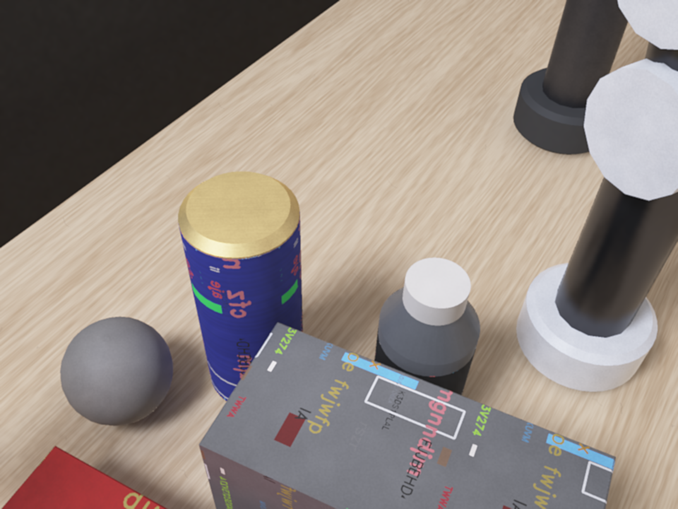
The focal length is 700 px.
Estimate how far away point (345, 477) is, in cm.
26.3
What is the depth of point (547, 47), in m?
0.64
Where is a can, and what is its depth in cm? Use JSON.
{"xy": [241, 267], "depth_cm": 29.2}
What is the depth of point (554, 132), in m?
0.52
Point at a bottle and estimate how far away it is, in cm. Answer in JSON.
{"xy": [430, 325], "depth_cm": 32.0}
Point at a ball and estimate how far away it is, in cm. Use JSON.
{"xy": [116, 371], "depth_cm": 34.1}
